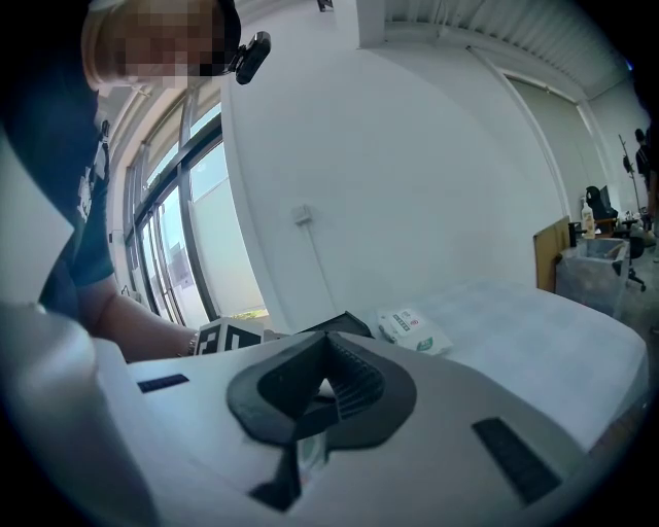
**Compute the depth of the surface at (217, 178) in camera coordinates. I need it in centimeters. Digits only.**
122.5

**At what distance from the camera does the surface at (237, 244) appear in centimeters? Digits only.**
120.1

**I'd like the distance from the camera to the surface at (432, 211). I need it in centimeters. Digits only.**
65.2

